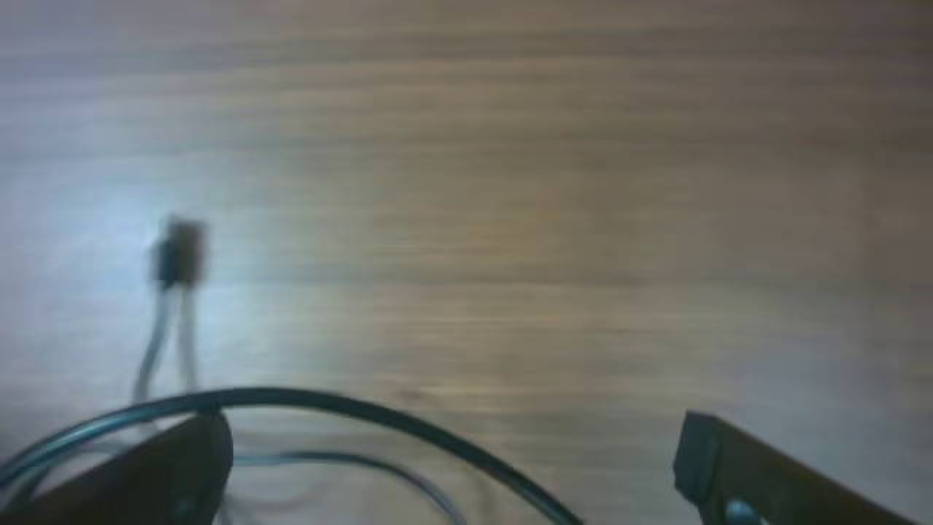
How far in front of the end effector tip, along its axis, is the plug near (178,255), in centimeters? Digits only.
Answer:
11.6
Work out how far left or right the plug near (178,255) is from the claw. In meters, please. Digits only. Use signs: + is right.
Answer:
-0.125
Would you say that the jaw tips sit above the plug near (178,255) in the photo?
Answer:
no
